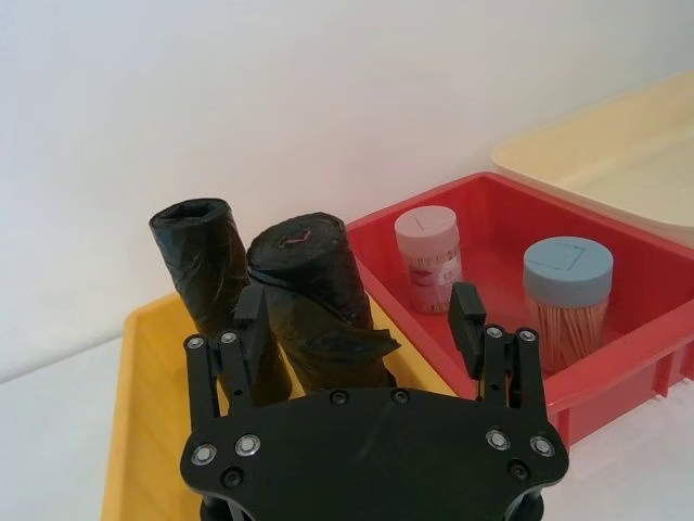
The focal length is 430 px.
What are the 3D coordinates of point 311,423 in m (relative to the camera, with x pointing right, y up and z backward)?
(-0.009, -0.043, -0.112)

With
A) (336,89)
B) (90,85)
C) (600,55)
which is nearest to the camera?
(90,85)

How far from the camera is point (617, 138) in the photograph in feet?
1.78

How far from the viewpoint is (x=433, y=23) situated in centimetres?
44.3

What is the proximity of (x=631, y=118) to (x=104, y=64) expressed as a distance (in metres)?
0.59

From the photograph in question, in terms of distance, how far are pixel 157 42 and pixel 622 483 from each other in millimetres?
452

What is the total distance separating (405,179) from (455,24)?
0.17 metres

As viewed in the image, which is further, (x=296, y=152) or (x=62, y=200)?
(x=296, y=152)

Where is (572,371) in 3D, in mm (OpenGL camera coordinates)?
(115, -56, -216)

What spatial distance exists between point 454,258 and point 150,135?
0.28 m

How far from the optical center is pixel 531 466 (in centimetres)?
10.2

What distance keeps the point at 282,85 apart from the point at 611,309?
13.38 inches

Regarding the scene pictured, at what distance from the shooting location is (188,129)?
38.4 centimetres

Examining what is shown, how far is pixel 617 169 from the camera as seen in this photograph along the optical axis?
54.6 cm

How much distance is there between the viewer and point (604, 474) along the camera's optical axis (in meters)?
0.25

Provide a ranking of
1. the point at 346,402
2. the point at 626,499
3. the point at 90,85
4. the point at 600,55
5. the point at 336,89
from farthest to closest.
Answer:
the point at 600,55 > the point at 336,89 > the point at 90,85 > the point at 626,499 > the point at 346,402

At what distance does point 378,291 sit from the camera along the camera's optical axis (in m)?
0.31

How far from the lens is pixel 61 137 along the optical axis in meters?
0.35

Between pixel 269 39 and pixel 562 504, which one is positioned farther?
pixel 269 39

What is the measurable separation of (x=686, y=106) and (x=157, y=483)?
2.333 feet

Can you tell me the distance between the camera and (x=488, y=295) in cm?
38.2

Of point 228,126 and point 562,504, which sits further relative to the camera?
point 228,126

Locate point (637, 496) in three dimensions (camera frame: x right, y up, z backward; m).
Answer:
(0.162, -0.131, -0.235)
